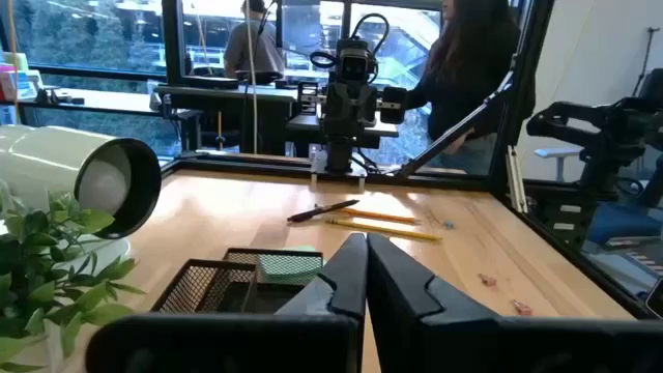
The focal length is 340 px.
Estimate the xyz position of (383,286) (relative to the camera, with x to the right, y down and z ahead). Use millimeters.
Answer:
(12, 23, 82)

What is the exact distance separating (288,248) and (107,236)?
0.221 m

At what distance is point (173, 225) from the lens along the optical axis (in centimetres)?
52.1

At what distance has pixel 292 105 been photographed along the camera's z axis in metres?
1.118

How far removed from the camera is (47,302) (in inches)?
9.02

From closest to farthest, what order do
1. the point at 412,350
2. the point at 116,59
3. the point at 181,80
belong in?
the point at 412,350 → the point at 181,80 → the point at 116,59

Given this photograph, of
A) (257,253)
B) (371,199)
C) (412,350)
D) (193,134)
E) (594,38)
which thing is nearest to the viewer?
(412,350)

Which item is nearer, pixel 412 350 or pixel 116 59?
pixel 412 350

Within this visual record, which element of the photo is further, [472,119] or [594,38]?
[594,38]

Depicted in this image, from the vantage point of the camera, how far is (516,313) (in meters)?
0.384

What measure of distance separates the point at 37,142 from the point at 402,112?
20.36 inches

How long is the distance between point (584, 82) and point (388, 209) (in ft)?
7.539

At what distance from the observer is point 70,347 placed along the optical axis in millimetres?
211

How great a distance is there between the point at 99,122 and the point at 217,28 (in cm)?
106.3

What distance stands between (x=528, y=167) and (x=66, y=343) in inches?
101.79

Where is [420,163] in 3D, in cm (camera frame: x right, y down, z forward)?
(20.0, -6.4, 78.3)

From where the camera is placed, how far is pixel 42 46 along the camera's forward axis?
251.6 centimetres

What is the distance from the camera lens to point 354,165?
0.812m

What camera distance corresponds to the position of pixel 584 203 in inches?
31.01

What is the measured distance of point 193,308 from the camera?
24.3cm

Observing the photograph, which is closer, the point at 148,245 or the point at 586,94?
the point at 148,245

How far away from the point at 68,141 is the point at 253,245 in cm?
24.7

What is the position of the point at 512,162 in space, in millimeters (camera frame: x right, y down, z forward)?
(397, -64, 743)
